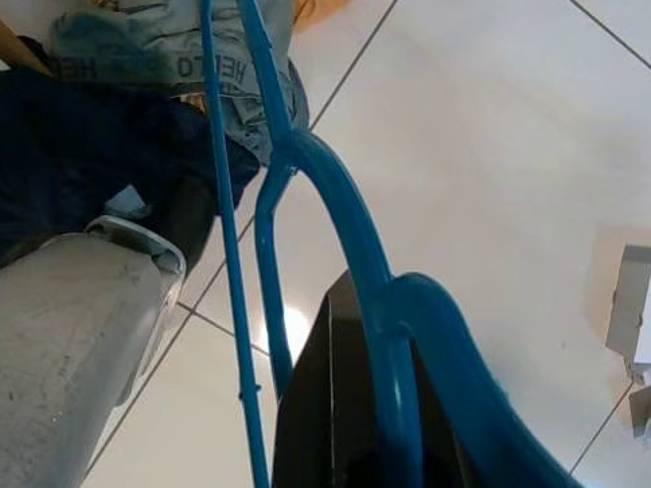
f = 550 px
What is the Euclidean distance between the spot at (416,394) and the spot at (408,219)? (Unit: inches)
It's about 24.5 inches.
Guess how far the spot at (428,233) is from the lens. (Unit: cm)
Close to 69.1 centimetres.
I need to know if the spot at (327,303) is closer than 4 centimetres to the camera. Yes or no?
No
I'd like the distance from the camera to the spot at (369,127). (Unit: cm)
65.1 centimetres or so.
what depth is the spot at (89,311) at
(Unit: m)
Somewhere near 0.191 metres.
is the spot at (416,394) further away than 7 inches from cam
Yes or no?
No
